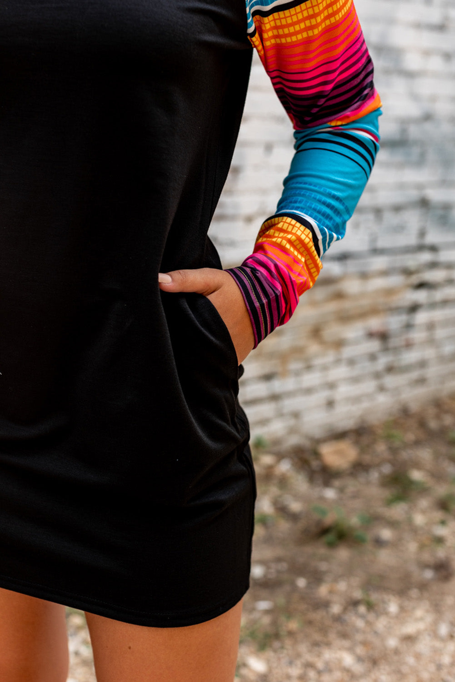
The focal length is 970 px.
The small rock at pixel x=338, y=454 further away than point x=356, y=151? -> yep
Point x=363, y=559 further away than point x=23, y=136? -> yep
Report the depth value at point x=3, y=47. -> 737 mm
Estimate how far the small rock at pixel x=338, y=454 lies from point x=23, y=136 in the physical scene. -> 1465 mm
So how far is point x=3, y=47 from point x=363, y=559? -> 1257 mm
